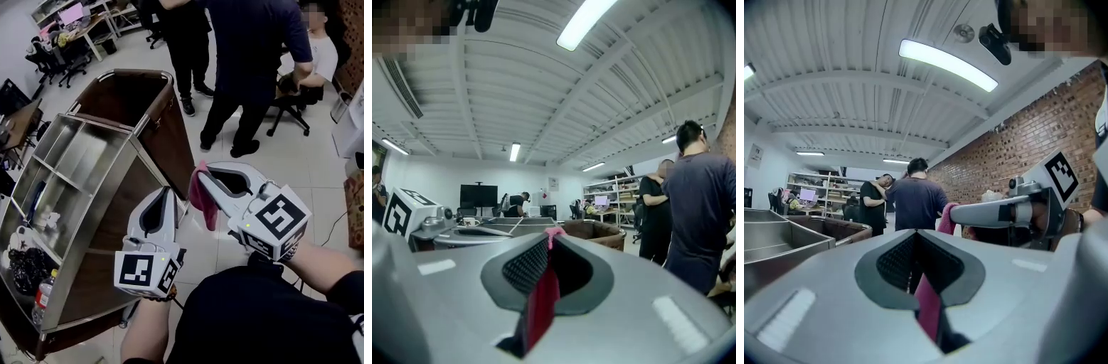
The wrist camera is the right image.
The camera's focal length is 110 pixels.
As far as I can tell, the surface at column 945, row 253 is 7 cm from the camera.
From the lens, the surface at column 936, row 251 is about 8 cm away.
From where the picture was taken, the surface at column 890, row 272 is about 7 cm away.
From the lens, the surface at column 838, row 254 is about 5 cm away.
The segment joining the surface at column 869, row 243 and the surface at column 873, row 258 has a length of 2 cm.
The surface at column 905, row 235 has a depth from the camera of 9 cm.
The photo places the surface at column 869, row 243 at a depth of 7 cm.
